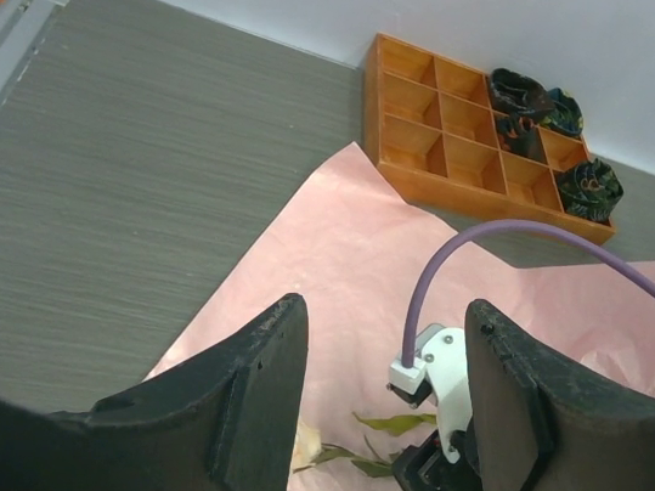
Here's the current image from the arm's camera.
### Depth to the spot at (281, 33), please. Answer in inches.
About 28.5 inches.

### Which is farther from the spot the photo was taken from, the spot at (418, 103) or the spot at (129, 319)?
The more distant is the spot at (418, 103).

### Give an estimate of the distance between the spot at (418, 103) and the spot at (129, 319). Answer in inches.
They're about 18.0 inches apart.

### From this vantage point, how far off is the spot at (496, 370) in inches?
It's roughly 3.8 inches from the lens.

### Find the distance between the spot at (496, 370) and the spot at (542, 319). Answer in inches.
They're about 20.0 inches apart.

